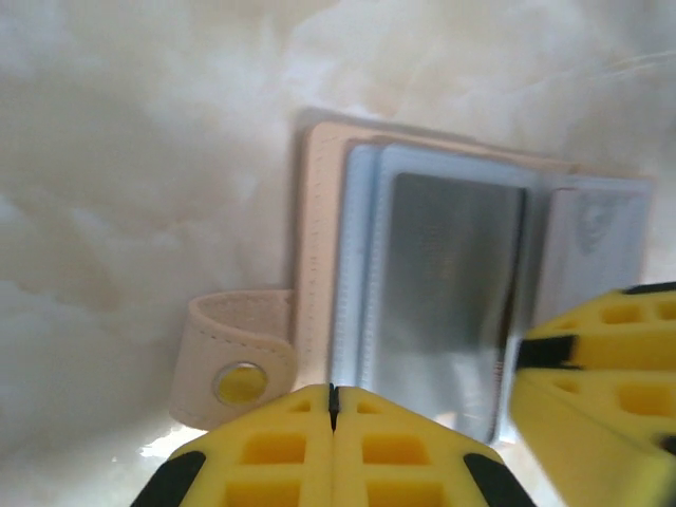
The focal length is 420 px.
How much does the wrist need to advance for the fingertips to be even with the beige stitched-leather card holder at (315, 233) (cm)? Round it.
3 cm
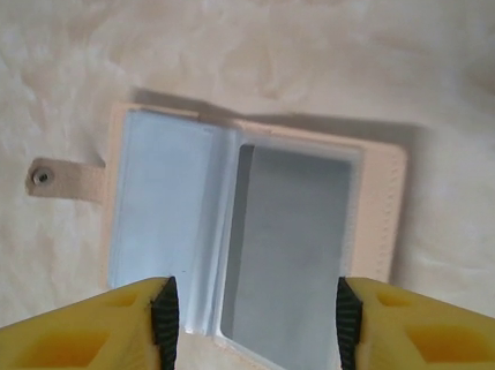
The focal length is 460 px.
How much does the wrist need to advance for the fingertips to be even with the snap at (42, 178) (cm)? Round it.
14 cm
